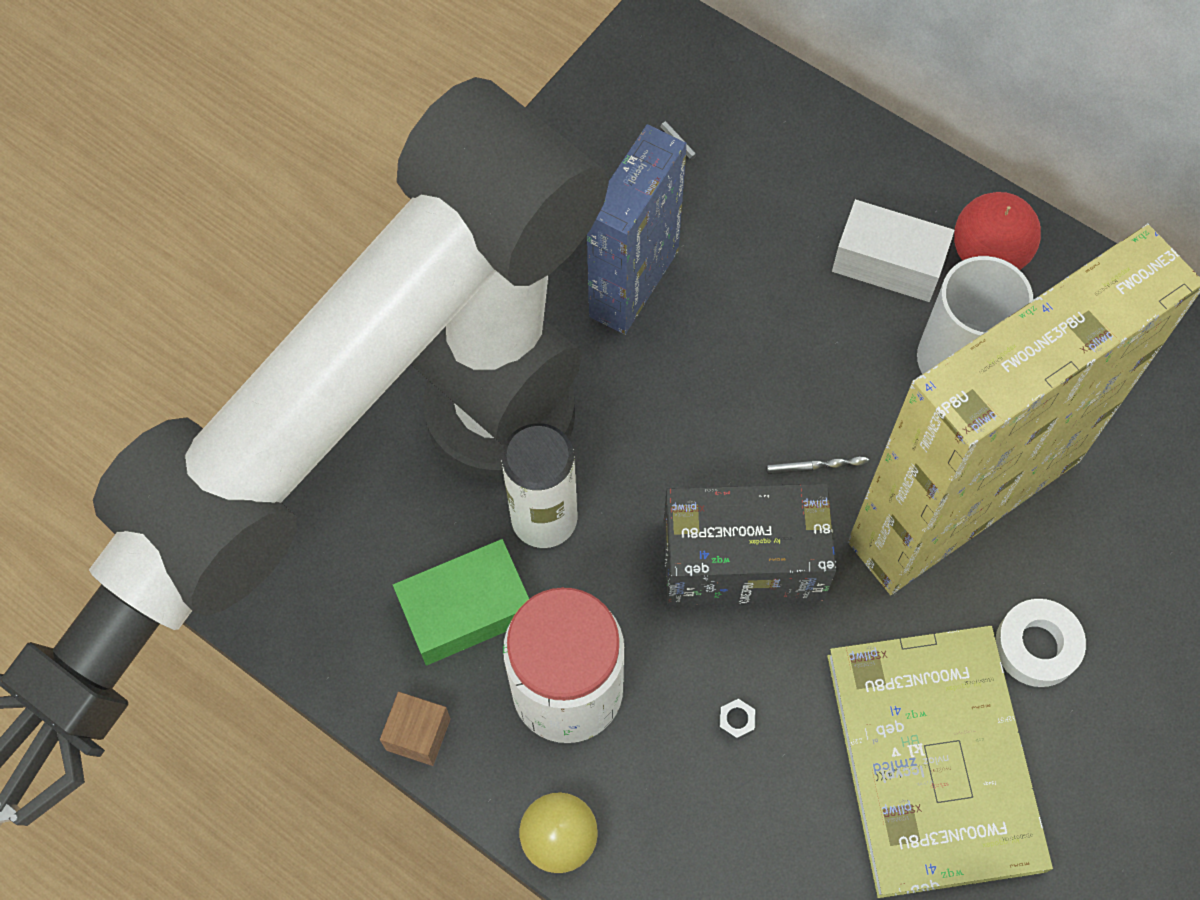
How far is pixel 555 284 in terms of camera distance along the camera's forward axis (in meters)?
1.363

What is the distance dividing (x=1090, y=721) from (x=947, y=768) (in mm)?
124

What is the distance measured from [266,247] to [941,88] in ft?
3.551

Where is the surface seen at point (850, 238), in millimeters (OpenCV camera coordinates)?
(210, -177, 1330)

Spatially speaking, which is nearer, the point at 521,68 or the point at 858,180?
the point at 858,180

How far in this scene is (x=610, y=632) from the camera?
3.614 ft

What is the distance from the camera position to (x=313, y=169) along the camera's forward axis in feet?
7.361

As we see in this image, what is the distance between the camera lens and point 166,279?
217.6cm

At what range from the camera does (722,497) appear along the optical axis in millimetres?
1205

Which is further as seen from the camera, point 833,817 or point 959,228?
point 959,228

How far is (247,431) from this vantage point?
104.0 cm

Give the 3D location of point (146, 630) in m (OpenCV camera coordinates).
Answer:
(-0.305, 0.121, 1.069)

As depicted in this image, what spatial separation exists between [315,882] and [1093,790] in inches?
39.45

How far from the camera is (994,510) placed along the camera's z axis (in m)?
1.228

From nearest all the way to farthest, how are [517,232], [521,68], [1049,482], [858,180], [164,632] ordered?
[517,232], [1049,482], [858,180], [164,632], [521,68]

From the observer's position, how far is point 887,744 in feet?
3.894

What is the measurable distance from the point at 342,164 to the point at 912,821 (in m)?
1.407
